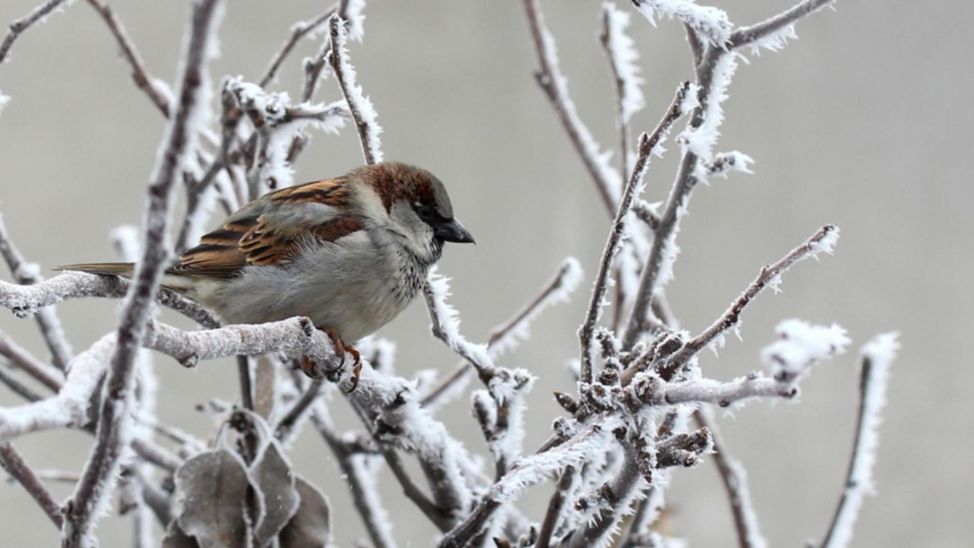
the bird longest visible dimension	15.7 centimetres
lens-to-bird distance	60.7 centimetres
